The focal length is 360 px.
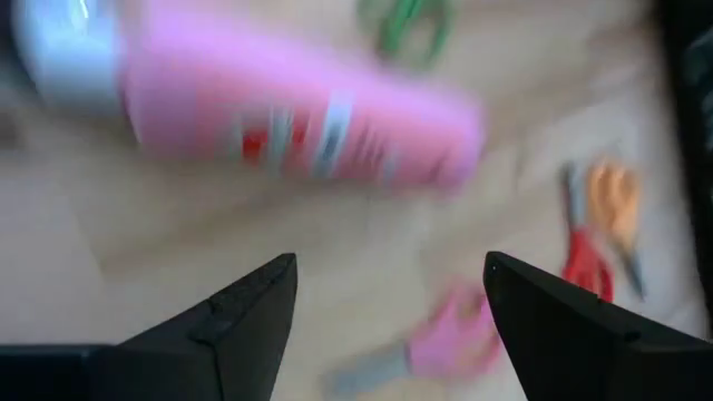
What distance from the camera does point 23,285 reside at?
12.8 cm

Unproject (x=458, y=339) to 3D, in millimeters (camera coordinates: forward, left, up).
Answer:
(215, -59, -81)

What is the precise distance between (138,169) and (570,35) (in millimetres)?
289

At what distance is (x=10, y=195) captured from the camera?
0.126 meters

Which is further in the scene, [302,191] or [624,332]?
[302,191]

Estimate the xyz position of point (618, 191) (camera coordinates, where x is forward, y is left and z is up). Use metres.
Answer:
(0.279, -0.202, 0.010)

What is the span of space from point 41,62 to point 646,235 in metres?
0.405

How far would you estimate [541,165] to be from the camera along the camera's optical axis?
0.247m

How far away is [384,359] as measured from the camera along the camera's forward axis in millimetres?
193

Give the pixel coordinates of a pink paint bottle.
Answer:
(301, 111)

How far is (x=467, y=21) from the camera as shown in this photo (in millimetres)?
217

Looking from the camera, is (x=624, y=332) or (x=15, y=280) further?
(x=15, y=280)

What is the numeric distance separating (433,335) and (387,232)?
6.8cm

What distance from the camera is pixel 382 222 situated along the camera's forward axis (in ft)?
0.630

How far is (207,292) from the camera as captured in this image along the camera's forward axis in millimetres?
155

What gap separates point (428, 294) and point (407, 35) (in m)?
0.145

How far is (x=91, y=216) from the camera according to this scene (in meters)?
0.136

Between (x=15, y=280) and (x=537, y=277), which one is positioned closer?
(x=537, y=277)
